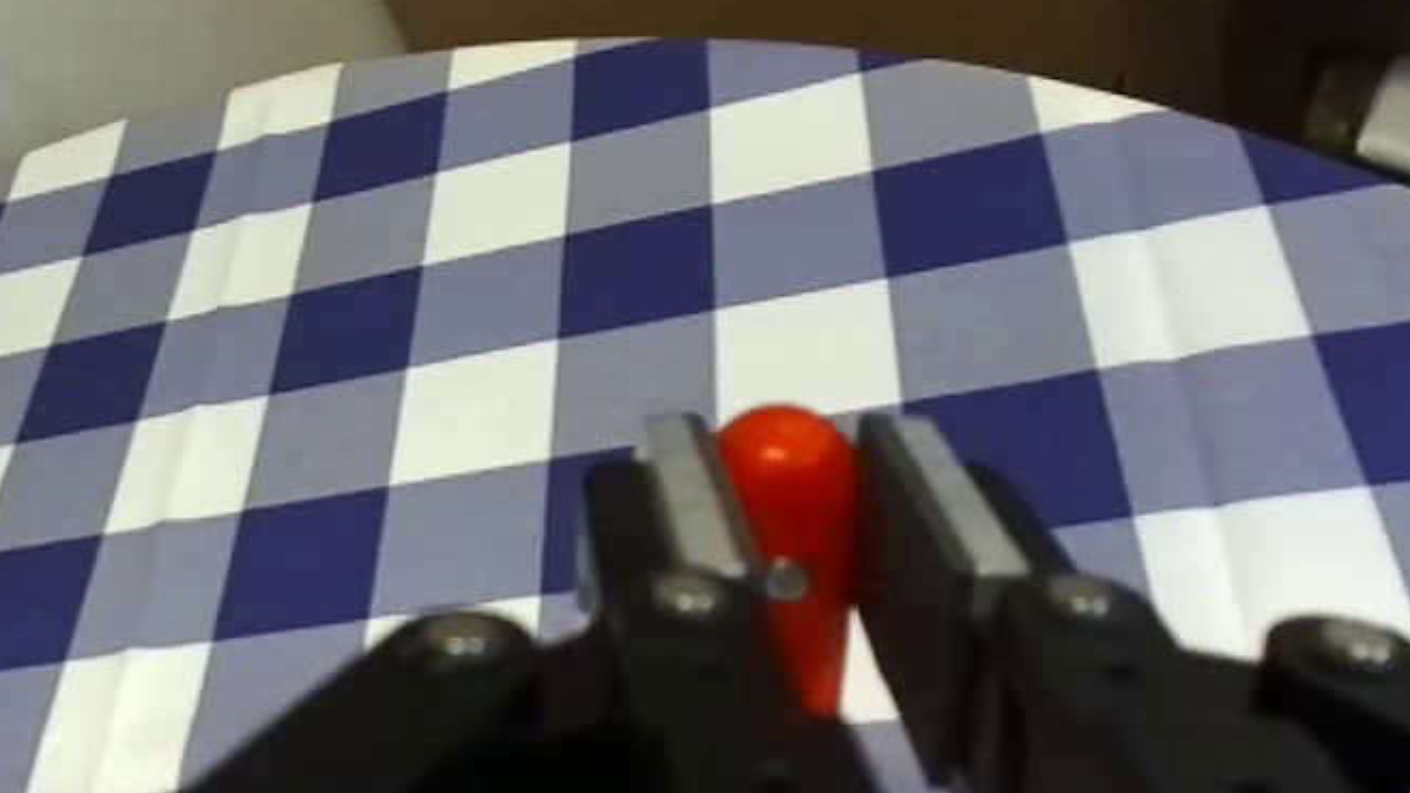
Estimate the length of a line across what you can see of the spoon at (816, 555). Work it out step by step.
Actual size ≈ 2.8 cm
Edges: (772, 404), (845, 651)
Size in pixels = √((845 − 772)² + (651 − 404)²) = 258 px
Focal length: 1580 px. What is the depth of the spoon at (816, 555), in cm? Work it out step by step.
Distance from the camera = focal length × actual size ÷ size in pixels = 1580 × 2.8 ÷ 258 = 17.1 cm
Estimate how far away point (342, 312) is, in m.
0.460
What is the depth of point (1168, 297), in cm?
35.9
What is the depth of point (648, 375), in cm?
40.0
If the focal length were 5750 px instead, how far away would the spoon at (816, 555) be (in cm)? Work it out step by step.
Distance from the camera = focal length × actual size ÷ size in pixels = 5750 × 2.8 ÷ 258 = 62.4 cm
